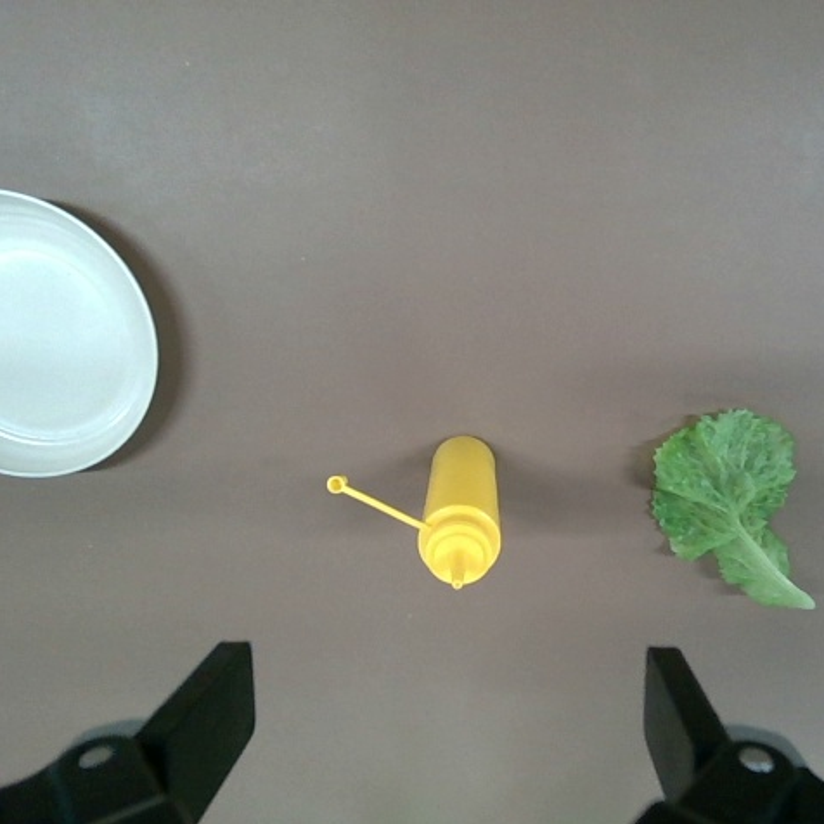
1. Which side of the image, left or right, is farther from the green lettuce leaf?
Left.
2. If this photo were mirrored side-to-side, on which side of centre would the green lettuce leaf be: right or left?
Left.
